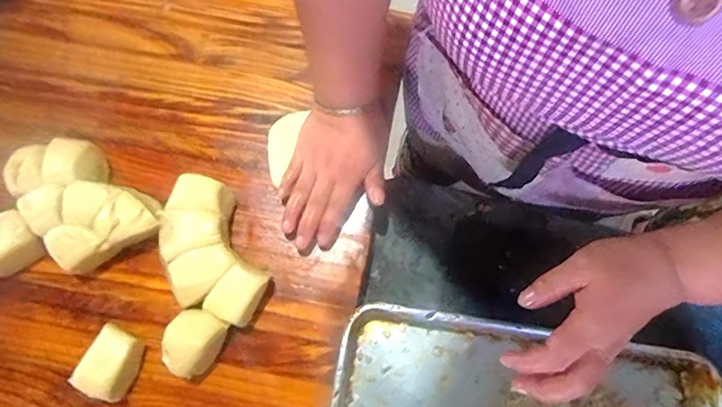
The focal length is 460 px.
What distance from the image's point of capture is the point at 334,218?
507 mm

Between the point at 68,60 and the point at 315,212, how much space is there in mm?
379

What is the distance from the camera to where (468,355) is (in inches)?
20.85

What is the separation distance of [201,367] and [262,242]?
144mm

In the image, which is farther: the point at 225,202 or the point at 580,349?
the point at 225,202

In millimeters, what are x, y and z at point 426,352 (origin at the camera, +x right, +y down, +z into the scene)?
(74, 170, 532)

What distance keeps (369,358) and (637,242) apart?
0.305 metres

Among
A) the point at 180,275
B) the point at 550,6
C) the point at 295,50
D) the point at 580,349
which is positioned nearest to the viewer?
the point at 550,6

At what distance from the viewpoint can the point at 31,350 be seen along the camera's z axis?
51.0 cm

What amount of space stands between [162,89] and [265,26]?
0.492 ft

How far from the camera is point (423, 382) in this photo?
52.7cm

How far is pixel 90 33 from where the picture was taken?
593mm

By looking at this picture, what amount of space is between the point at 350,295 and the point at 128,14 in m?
0.458

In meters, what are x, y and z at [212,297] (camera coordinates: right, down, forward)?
(-0.153, 0.097, 0.479)

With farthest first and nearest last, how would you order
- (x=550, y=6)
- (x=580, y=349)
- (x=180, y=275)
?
(x=180, y=275)
(x=580, y=349)
(x=550, y=6)

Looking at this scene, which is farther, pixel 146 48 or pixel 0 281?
pixel 146 48

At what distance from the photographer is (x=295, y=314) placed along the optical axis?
506 millimetres

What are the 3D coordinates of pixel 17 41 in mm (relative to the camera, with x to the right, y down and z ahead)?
(-436, -205, 589)

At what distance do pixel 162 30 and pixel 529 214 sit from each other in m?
0.516

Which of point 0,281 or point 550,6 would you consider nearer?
point 550,6

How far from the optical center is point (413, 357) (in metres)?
0.531

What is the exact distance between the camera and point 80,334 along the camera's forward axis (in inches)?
20.07

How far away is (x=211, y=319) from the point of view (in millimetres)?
475
